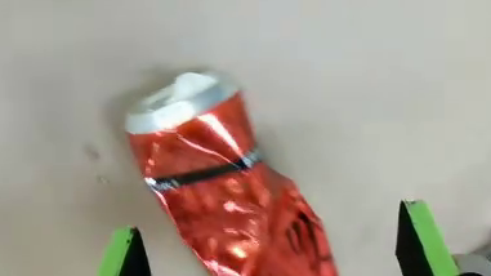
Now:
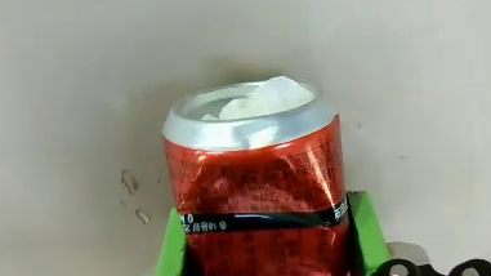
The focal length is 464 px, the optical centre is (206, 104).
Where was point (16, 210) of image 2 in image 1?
[3, 184]
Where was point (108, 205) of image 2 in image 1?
[79, 173]
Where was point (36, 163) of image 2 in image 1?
[20, 142]
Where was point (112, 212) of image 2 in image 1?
[82, 178]
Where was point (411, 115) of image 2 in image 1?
[308, 88]
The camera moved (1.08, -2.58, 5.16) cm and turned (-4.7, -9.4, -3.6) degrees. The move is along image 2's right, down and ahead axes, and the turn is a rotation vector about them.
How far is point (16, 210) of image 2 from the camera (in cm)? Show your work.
In image 1: (3, 184)
Lens distortion: too large to triangulate
Depth ≈ 16.8 cm
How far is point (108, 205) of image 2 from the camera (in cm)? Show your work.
In image 1: (79, 173)
Lens distortion: small
Corrected for the turn = (79, 173) rotated by (4.7, 9.4, 3.6) degrees = (156, 127)
Parallax in y = 127 - 205 = -78 px
Pixels from centre = 127 - 104 = 23 px
Depth = (focal length · move down - pixels from centre · move ahead) / parallax = (464 · (-2.58) - 23 · 5.16) / (-78) = (-1197.12 - 118.68) / (-78) = -1315.8 / (-78) = 16.9 cm
